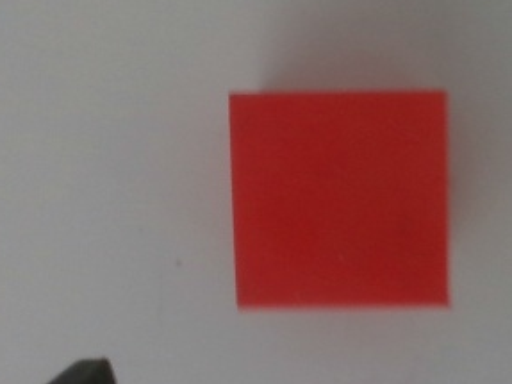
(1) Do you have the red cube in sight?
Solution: Yes
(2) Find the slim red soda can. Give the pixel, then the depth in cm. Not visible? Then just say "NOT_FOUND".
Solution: NOT_FOUND
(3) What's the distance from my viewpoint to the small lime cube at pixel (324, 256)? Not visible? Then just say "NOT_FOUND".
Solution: NOT_FOUND
